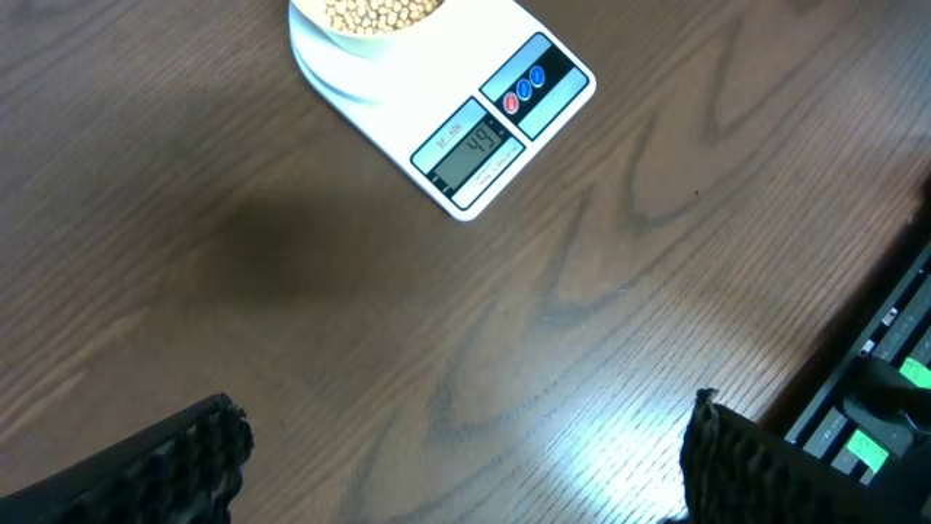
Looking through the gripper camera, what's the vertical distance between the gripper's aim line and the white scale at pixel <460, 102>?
That's 2.5 centimeters up, gripper frame.
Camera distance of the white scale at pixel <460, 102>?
Around 34.3 centimeters.
